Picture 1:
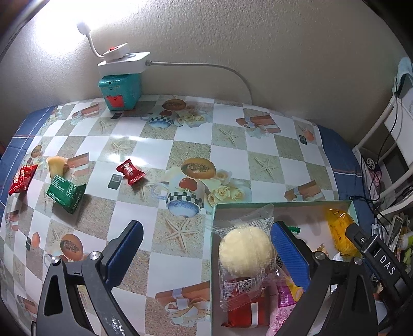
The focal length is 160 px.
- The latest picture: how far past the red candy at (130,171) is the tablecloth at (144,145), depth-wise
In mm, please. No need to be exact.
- My estimate is 47 millimeters.
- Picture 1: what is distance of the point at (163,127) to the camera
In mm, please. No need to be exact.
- The depth is 285 millimeters.
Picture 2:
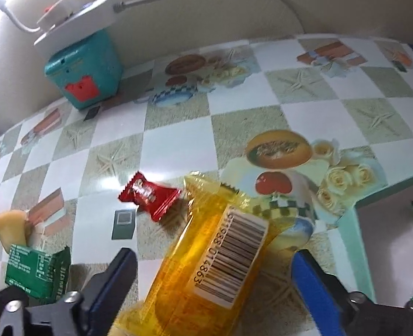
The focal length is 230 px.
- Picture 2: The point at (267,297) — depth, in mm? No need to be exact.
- Approximately 117 millimeters.
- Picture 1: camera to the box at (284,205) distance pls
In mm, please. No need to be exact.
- Looks like 207 millimeters.
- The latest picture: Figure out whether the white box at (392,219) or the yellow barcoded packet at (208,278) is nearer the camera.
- That's the yellow barcoded packet.
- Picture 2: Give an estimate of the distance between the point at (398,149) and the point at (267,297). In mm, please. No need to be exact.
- It comes to 170 millimeters.
